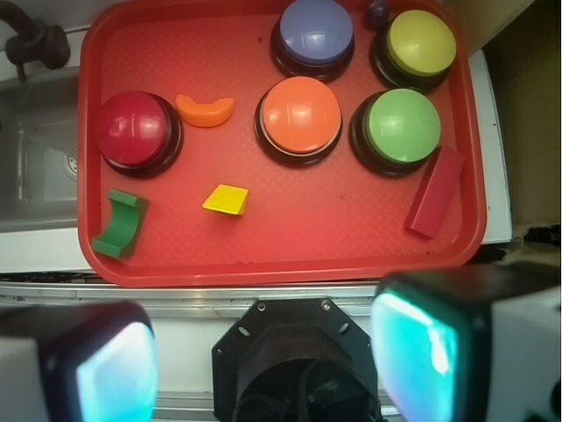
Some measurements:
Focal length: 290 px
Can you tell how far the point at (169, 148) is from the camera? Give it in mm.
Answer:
It's roughly 276 millimeters from the lens.
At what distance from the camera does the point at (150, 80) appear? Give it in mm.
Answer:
Roughly 298 millimeters.
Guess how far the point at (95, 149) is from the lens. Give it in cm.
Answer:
The point at (95, 149) sits about 28.3 centimeters away.
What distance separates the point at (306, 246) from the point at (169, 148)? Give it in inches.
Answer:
Looks like 6.5 inches.
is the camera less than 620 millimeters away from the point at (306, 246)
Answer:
Yes
